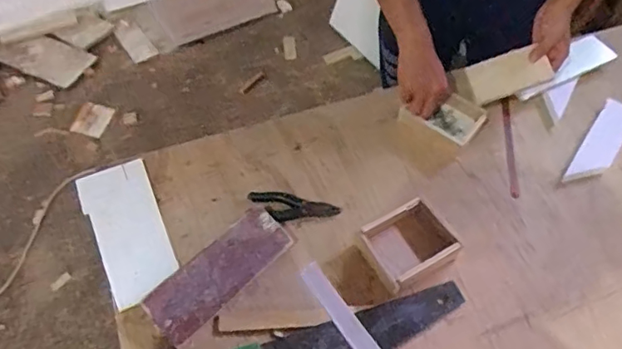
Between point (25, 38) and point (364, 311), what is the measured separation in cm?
219.9

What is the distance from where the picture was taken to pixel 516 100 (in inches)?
37.72

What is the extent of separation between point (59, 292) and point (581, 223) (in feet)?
4.74

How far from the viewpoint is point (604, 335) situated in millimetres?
754

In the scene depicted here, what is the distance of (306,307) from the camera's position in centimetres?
76.1

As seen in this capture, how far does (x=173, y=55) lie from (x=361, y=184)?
1.50 metres

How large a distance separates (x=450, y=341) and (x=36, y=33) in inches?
86.78

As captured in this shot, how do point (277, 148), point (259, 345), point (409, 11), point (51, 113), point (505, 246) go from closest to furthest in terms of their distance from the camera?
point (259, 345), point (505, 246), point (277, 148), point (409, 11), point (51, 113)

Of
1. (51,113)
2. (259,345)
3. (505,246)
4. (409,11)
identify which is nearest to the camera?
(259,345)

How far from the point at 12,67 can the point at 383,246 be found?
199.1 centimetres

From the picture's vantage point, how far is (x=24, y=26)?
2.26 metres

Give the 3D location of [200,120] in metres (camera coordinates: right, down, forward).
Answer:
(-0.435, -0.215, 2.079)

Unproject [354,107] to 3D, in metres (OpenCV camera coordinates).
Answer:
(0.080, -0.123, 0.970)

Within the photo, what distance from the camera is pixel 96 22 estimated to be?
2.20 m

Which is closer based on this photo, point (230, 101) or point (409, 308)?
point (409, 308)

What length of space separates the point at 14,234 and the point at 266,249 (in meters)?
1.36

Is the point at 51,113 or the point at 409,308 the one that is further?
the point at 51,113

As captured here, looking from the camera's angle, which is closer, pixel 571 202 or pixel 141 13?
pixel 571 202

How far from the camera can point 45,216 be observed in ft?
5.66

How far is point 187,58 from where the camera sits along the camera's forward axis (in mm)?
2147

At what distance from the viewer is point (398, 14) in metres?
1.02

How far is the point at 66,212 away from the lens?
1.70 m

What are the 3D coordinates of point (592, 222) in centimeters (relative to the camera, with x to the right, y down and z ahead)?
(46.5, 7.9, 87.0)
